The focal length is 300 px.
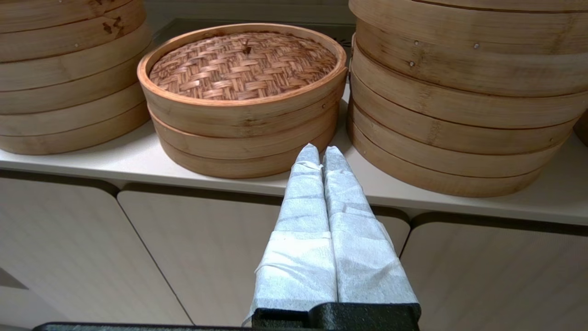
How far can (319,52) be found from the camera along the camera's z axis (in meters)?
0.411

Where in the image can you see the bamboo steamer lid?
(242,65)
